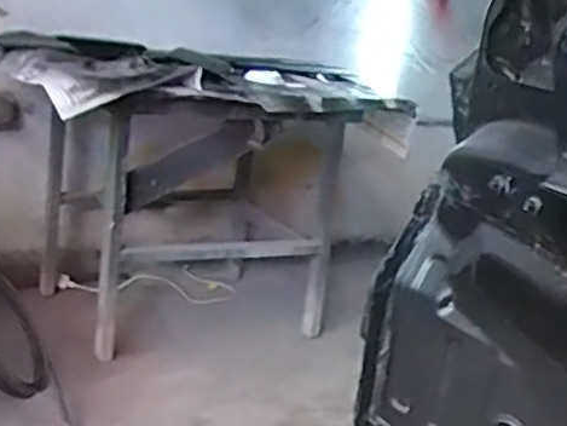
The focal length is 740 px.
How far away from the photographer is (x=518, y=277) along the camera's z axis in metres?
0.594

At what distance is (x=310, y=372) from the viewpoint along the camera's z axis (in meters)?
1.723

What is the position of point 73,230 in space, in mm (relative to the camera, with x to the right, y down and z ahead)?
(-569, 47, 1987)

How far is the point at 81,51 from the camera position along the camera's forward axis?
1498 mm

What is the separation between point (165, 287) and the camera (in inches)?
81.26

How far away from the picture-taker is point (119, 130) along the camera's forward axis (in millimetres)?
1485

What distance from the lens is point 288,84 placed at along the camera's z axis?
1.818 metres

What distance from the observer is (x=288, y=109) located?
161.9 cm

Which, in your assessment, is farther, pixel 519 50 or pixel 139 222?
pixel 139 222

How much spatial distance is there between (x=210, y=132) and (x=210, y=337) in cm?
59.1

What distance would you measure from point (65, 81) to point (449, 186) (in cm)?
85.9

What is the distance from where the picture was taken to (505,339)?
0.607 m

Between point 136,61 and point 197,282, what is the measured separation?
78.0 centimetres

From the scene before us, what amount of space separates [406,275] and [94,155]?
1.423 metres

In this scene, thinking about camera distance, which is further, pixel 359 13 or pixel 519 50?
pixel 359 13

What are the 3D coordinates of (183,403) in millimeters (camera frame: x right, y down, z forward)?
(-216, 411, 1587)

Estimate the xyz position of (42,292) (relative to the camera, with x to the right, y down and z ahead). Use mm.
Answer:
(-626, 206, 1909)

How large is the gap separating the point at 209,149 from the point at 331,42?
1.000 meters

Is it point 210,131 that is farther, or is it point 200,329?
point 200,329

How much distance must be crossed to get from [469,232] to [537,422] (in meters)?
0.173

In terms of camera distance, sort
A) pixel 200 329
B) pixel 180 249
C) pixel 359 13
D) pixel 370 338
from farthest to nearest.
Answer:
pixel 359 13 → pixel 200 329 → pixel 180 249 → pixel 370 338

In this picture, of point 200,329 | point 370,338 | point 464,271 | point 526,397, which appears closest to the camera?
point 526,397

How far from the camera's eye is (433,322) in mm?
694
